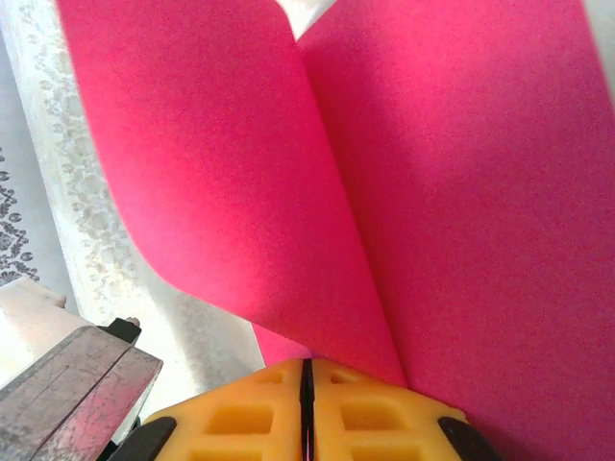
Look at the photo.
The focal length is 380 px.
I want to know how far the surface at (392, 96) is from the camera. Approximately 2.7 inches.
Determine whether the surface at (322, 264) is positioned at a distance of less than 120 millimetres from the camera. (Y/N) Y.
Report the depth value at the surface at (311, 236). Approximately 3.0 inches.
